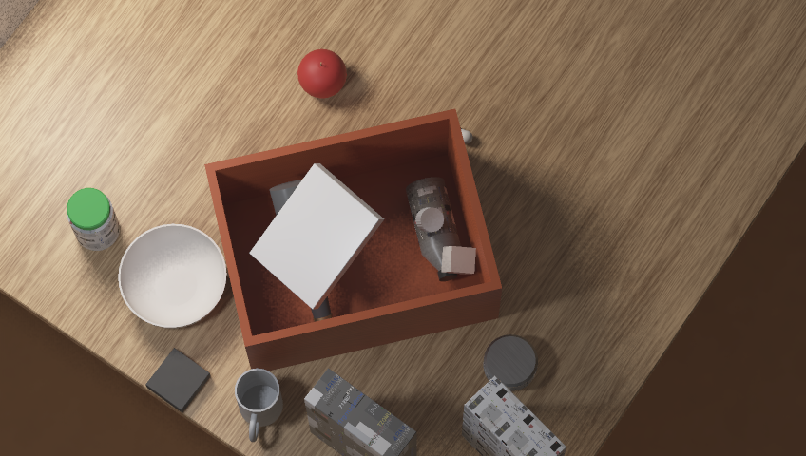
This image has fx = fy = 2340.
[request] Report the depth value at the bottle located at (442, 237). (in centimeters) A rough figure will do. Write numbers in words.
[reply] Three hundred sixty-nine centimetres
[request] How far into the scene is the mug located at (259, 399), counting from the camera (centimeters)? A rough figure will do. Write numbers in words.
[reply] Three hundred sixty-seven centimetres
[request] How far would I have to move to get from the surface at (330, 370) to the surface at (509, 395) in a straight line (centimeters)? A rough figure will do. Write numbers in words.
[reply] Twenty-seven centimetres
